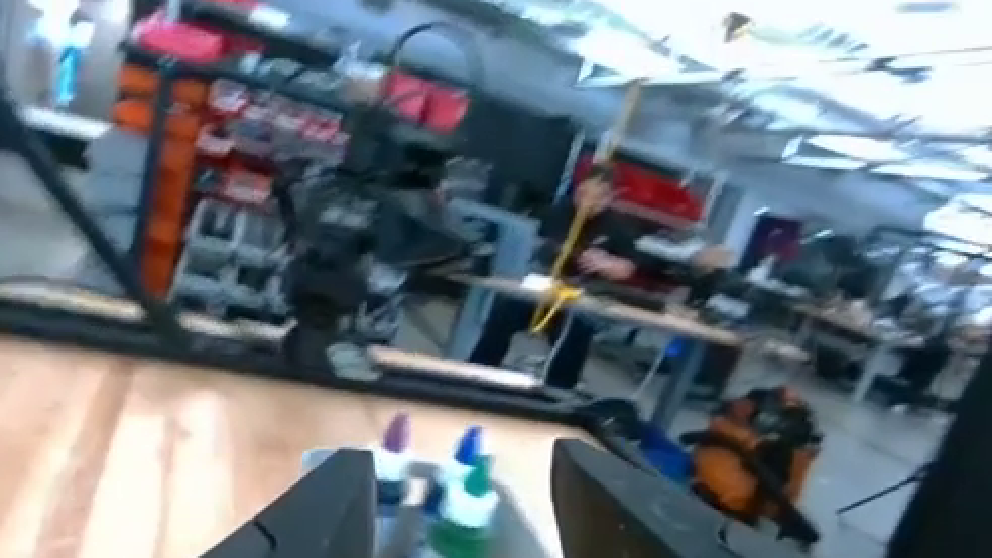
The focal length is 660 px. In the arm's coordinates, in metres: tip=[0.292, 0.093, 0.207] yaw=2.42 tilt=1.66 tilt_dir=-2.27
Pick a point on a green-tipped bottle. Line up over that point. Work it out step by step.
Green-tipped bottle: pixel (454, 550)
Going straight down, the gripper lands: below the picture
Gap right in the picture ≈ 0.053 m
Gap up in the picture ≈ 0.228 m
Picture right, in the arm's axes = (cos(yaw), sin(yaw)) = (cos(2.42), sin(2.42)) = (-0.751, 0.661)
Picture up, in the arm's axes = (-sin(yaw), cos(yaw)) = (-0.661, -0.751)
Move = gap right * picture right + gap up * picture up = 0.053 * (-0.751, 0.661) + 0.228 * (-0.661, -0.751) = (-0.191, -0.136) m
Target = tip + move = (0.292, 0.093) + (-0.191, -0.136) = (0.101, -0.043) m
Distance to move = sqrt((-0.191)^2 + (-0.136)^2) = 0.234 m
Lined up to begin with (within 0.02 m)? 0.234 >= 0.02, so no
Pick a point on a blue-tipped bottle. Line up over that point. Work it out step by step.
Blue-tipped bottle: pixel (468, 452)
Going straight down, the gripper lands: below the picture
Gap right in the picture ≈ 0.053 m
Gap up in the picture ≈ 0.268 m
Picture right, in the arm's axes = (cos(yaw), sin(yaw)) = (cos(2.42), sin(2.42)) = (-0.751, 0.661)
Picture up, in the arm's axes = (-sin(yaw), cos(yaw)) = (-0.661, -0.751)
Move = gap right * picture right + gap up * picture up = 0.053 * (-0.751, 0.661) + 0.268 * (-0.661, -0.751) = (-0.217, -0.166) m
Target = tip + move = (0.292, 0.093) + (-0.217, -0.166) = (0.075, -0.073) m
Distance to move = sqrt((-0.217)^2 + (-0.166)^2) = 0.273 m
Lined up to begin with (within 0.02 m)? 0.273 >= 0.02, so no
